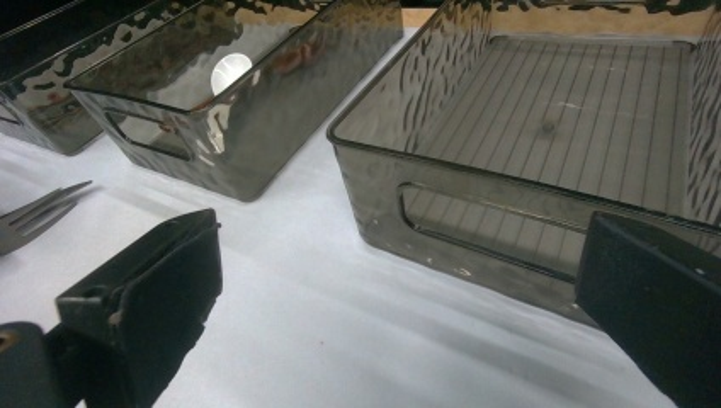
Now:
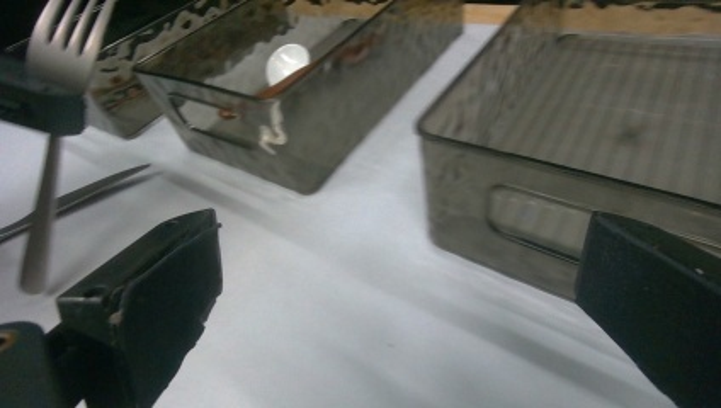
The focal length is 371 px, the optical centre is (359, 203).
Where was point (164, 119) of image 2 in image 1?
[106, 134]
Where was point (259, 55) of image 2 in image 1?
[203, 66]
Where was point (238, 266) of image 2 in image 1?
hidden
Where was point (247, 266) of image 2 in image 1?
hidden
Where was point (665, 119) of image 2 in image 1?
[580, 113]
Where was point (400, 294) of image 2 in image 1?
[333, 293]
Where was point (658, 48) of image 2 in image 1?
[577, 46]
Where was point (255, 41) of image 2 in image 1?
[199, 52]
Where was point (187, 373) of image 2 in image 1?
hidden
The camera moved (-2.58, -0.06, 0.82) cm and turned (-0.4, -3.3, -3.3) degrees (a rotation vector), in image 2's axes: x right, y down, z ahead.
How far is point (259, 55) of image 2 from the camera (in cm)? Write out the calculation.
Match in image 1: (203, 66)
Lens distortion: small
Without the rotation = (203, 66) rotated by (0.4, 3.3, 3.3) degrees = (235, 58)
Disparity in x = 235 − 259 = -24 px
Pixels from centre = 235 − 359 = -124 px
Depth = (focal length × move right − pixels from centre × move ahead) / disparity = (371 × (-2.58) − (-124) × 0.82) / (-24) = (-957.18 − (-101.68)) / (-24) = -855.5 / (-24) = 35.6 cm
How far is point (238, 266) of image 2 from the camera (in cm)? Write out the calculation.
Match in image 1: hidden, so can't triangulate
Depth by eye ≈ 22.2 cm
